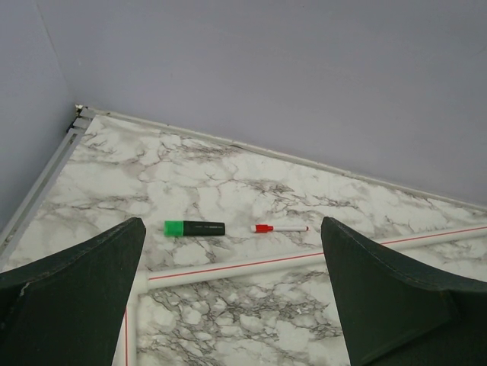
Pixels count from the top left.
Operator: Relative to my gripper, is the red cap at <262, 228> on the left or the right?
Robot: right
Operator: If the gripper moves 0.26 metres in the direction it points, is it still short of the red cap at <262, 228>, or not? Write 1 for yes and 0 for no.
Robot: 0
